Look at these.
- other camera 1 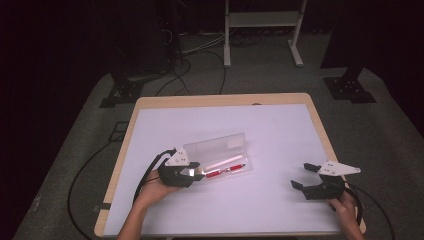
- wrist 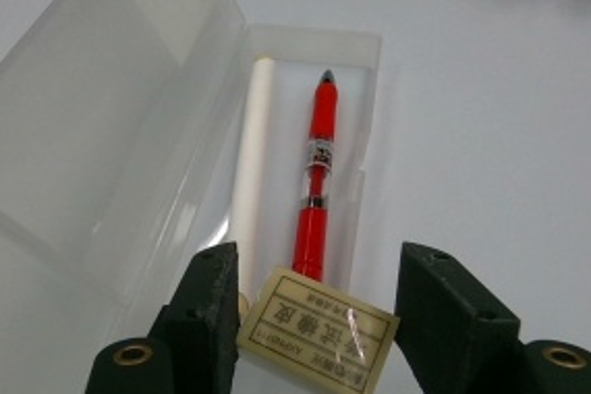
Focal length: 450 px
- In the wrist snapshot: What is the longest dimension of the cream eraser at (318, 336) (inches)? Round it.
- That's around 1in.
